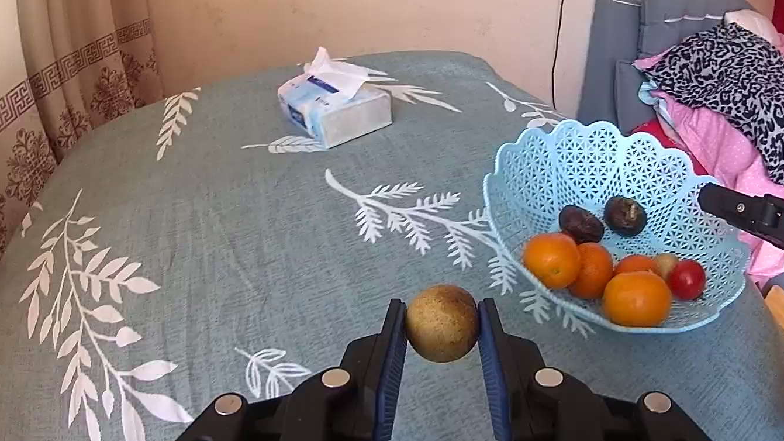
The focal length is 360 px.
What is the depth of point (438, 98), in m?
0.484
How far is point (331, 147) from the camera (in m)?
0.376
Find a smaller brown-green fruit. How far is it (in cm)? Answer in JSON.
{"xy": [625, 215], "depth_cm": 26.8}
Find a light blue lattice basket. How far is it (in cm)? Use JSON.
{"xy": [580, 165], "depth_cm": 32.0}
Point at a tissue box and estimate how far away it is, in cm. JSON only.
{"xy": [333, 120], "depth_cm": 36.0}
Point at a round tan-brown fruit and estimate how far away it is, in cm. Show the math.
Location: (444, 313)
Endpoints: (442, 285), (442, 362)
Size in the image = 362 − 285 = 77 px
Physical size ≈ 2.5 cm
Depth = focal length × physical size ÷ size in the image = 360 × 2.5 ÷ 77 = 11.7 cm
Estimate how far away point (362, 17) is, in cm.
103.4
